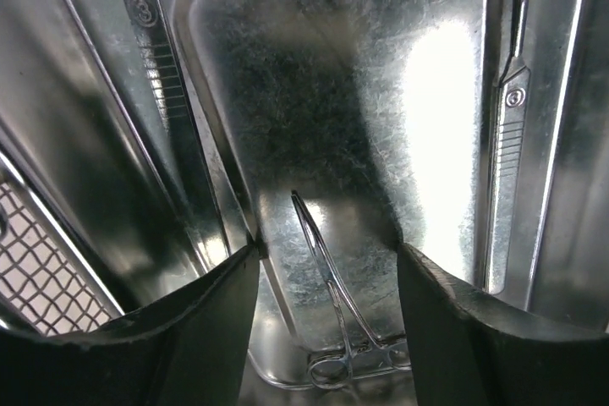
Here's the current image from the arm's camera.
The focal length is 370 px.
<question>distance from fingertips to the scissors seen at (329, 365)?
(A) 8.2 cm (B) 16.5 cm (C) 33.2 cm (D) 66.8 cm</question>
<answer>A</answer>
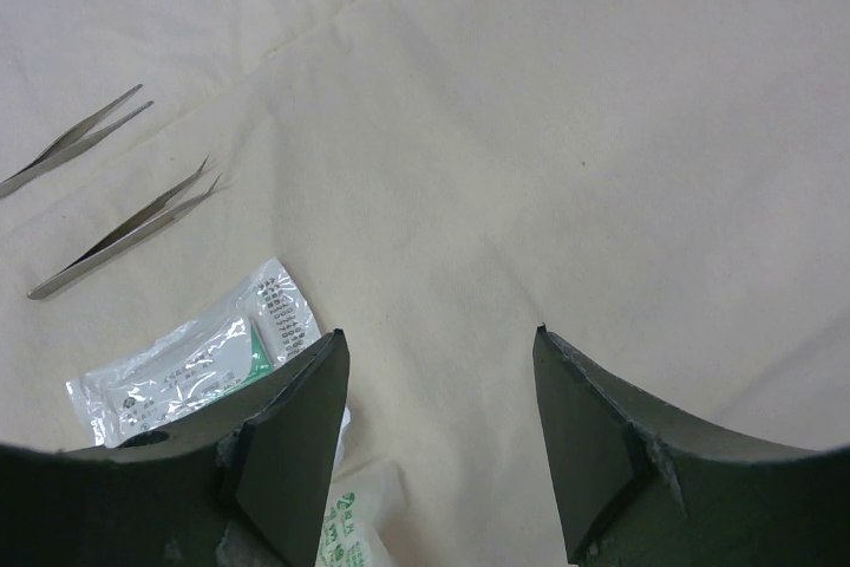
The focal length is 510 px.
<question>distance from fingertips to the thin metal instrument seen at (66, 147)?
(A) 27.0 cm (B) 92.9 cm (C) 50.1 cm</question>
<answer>A</answer>
